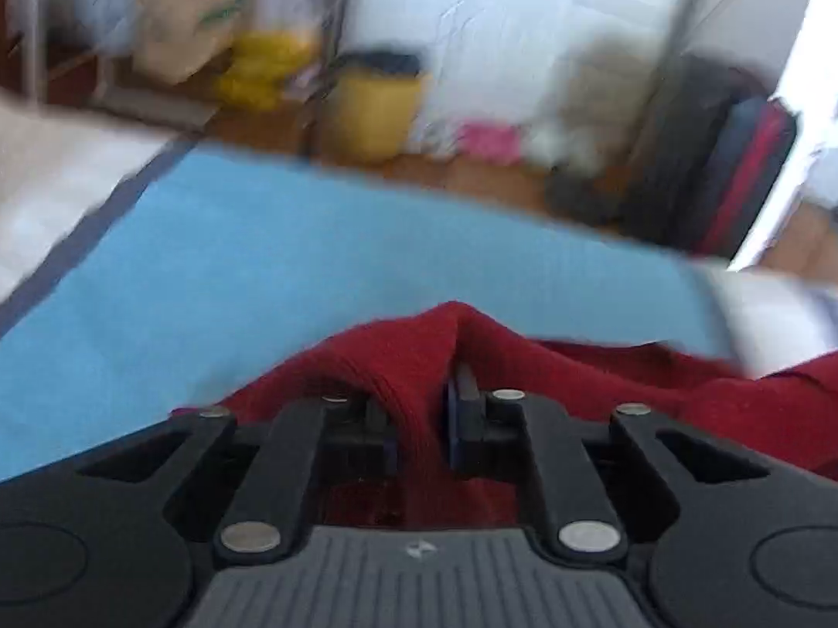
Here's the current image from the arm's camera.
Between the dark suitcase at (757, 136) and the yellow bin, the more distant from the lens is the yellow bin.
For the yellow bin, the width is 22.2cm.
The straight-line distance between the light blue sheet at (238, 262) and the yellow bin at (376, 101) is 105.9cm.
